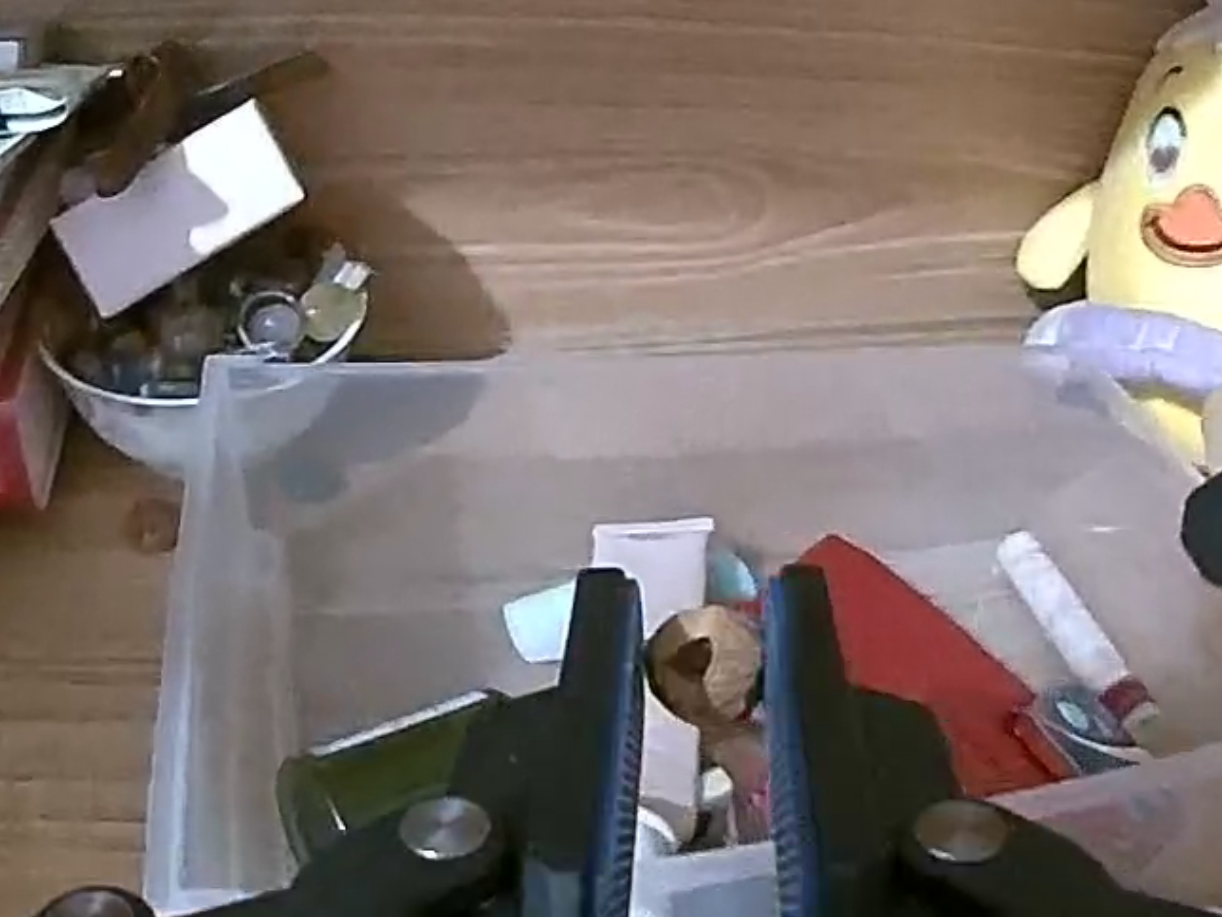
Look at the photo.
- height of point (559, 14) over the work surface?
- ~0.131m
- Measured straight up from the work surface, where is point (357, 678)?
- ~0.000m
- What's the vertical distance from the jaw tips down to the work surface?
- ~0.146m
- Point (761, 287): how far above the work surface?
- ~0.021m
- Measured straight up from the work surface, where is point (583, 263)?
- ~0.034m
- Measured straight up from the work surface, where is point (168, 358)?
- ~0.057m
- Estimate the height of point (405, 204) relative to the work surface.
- ~0.060m
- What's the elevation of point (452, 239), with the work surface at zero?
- ~0.045m
